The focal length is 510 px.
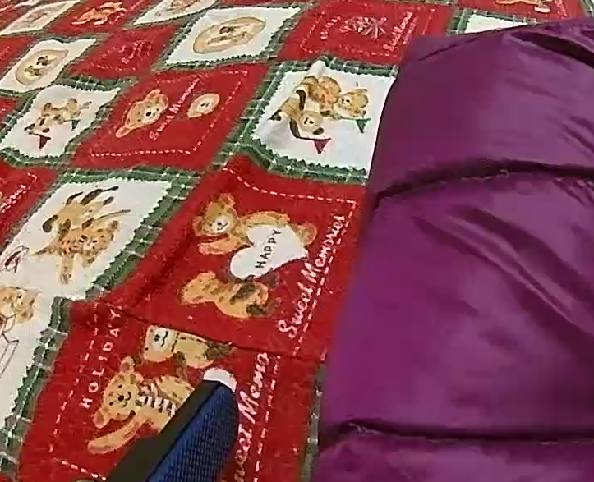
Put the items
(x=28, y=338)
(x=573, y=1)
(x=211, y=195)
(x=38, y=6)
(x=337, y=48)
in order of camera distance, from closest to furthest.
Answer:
(x=28, y=338) < (x=211, y=195) < (x=337, y=48) < (x=573, y=1) < (x=38, y=6)

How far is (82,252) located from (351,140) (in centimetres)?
12.9

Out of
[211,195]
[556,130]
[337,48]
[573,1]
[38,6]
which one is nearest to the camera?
[556,130]

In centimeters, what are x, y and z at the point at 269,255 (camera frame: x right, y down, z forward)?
(-1.0, 0.5, 18.4)

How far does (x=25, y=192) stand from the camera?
0.25 m

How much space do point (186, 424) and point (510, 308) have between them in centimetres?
7.0

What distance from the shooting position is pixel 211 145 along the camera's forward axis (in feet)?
0.79

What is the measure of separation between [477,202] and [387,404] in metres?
0.05

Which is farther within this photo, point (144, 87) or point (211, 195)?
point (144, 87)

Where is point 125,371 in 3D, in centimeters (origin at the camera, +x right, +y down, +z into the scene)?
(-5.9, 4.2, 15.9)

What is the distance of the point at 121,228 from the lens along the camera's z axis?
0.21m

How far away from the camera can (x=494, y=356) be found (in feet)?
0.28

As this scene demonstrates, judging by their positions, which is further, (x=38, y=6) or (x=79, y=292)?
(x=38, y=6)

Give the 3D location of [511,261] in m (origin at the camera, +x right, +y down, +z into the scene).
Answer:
(0.041, 0.004, 0.092)

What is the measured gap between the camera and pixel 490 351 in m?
0.09

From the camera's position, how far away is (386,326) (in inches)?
3.79

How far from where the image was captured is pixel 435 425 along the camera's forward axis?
0.08 meters

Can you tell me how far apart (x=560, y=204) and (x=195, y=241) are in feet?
0.45

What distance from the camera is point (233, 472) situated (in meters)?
0.13

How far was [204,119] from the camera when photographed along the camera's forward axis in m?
0.26

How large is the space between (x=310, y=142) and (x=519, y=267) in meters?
0.15

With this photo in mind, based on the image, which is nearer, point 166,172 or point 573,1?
point 166,172

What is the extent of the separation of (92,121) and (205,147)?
100mm
